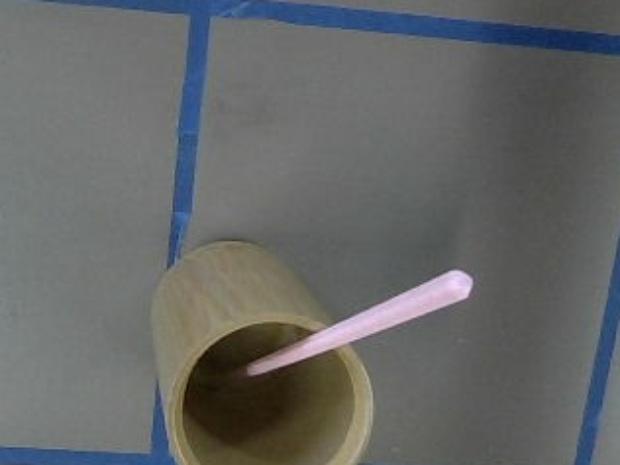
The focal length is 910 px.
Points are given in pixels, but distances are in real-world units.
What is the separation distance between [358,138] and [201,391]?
0.494 feet

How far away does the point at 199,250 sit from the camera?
456 mm

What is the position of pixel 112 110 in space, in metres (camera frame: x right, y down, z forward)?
(-0.097, -0.060, 0.439)

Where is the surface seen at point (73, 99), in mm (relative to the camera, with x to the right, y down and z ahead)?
(-115, -65, 434)

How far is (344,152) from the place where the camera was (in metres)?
0.466

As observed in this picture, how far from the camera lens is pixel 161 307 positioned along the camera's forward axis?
42.7 centimetres

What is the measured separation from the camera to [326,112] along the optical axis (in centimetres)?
46.0

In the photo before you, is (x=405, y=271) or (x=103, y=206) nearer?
(x=103, y=206)

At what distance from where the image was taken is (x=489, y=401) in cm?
51.3

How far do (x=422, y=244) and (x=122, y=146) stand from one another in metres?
0.164

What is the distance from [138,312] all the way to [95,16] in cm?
15.0

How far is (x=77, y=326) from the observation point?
458 mm

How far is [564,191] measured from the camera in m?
0.493

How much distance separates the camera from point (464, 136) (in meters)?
0.476

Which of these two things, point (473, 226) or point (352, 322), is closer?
point (352, 322)

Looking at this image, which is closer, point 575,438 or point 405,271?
point 405,271

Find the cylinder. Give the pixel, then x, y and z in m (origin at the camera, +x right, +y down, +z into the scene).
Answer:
(263,407), at (-0.022, 0.084, 0.435)

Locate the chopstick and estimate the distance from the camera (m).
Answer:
(358, 324), 0.314 m

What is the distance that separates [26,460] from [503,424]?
0.262m
